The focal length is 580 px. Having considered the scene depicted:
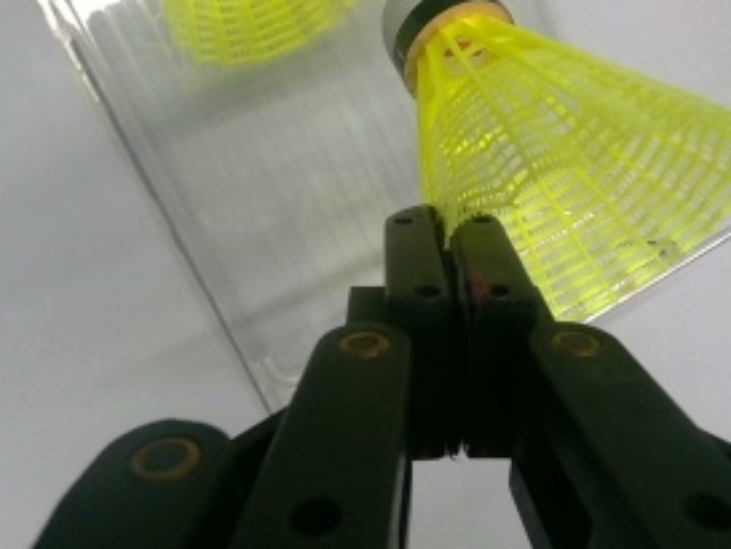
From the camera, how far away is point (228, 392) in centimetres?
19.7

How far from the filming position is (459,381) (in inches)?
3.46

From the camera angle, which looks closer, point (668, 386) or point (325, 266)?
point (325, 266)

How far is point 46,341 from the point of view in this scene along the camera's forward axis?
18.3 cm

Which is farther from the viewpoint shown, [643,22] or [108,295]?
[643,22]

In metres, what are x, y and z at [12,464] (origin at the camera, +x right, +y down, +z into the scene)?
(-0.108, 0.058, 0.183)

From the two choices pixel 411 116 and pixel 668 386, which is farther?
pixel 668 386

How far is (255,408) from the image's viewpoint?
19.9 centimetres

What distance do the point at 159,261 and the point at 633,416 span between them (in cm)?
15.9

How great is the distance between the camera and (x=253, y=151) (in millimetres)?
194

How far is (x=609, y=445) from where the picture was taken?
0.058 m

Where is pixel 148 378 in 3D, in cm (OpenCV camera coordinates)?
(-6.9, 3.4, 19.1)

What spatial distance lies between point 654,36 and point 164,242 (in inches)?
7.94

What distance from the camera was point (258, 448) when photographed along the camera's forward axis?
7.0 centimetres

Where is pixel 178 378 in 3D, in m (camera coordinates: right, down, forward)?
(-0.061, 0.034, 0.193)

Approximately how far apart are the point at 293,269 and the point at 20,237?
0.081 metres

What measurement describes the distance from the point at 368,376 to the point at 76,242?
0.472 ft

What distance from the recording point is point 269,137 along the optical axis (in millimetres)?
194

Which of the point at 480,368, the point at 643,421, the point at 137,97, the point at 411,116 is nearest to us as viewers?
the point at 643,421

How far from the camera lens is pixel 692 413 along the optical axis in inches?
9.56

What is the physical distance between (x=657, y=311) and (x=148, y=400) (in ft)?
0.651

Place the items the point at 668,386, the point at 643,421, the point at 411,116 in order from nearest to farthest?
the point at 643,421 → the point at 411,116 → the point at 668,386

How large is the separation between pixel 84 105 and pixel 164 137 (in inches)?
0.94
